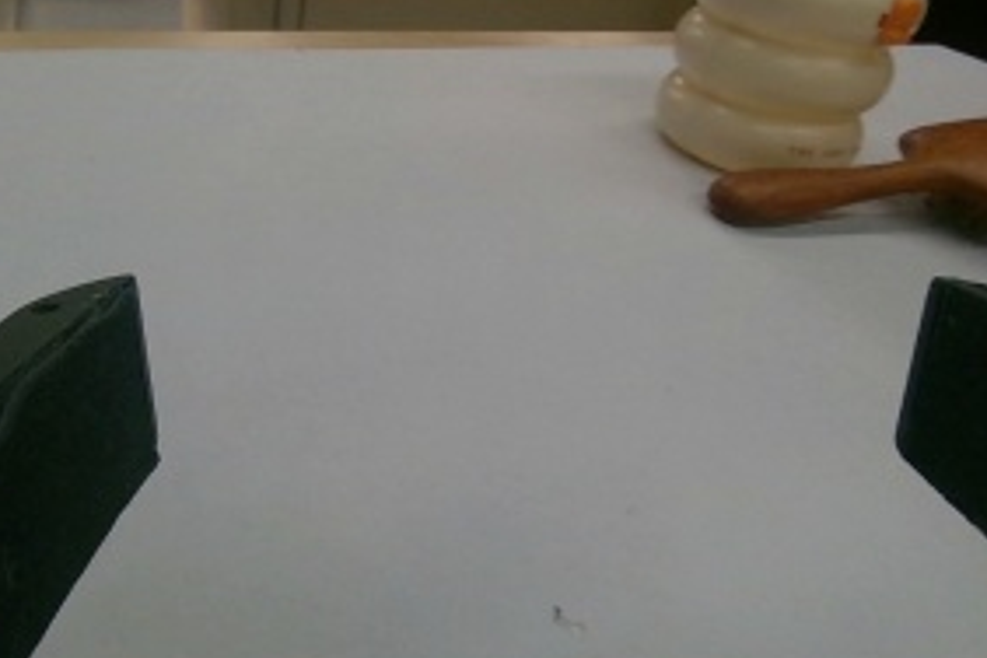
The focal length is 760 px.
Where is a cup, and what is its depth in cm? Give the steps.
Position in the image: (792, 26)
Edges: (676, 29), (886, 86)
Size in pixels = √((886 − 676)² + (86 − 29)²) = 218 px
Physical size ≈ 9.8 cm
Depth = focal length × physical size / size in pixels = 760 × 9.8 / 218 = 34.2 cm
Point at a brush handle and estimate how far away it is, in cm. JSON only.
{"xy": [775, 194], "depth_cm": 32.5}
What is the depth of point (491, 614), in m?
0.163
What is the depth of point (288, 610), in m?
0.158
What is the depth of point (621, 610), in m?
0.167
